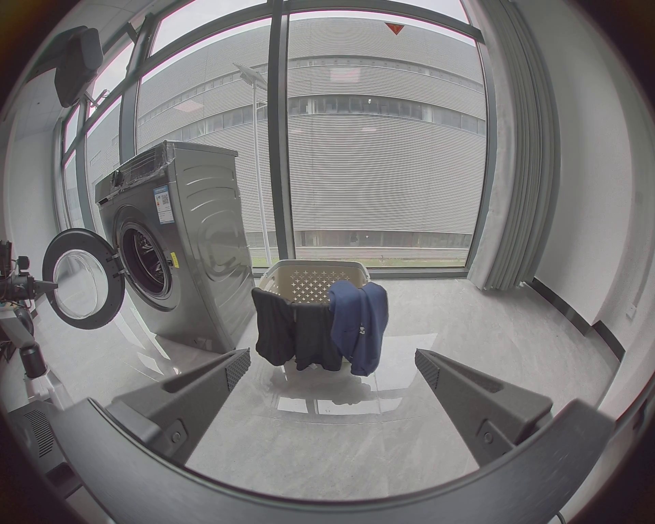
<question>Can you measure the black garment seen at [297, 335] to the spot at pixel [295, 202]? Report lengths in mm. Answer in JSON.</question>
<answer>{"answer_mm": 884}</answer>
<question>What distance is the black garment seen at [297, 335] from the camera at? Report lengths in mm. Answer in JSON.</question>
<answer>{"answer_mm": 529}</answer>
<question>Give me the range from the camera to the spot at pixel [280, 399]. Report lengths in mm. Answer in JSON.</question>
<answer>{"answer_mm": 519}</answer>
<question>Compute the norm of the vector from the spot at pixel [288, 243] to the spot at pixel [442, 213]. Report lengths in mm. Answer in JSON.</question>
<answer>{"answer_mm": 1115}</answer>
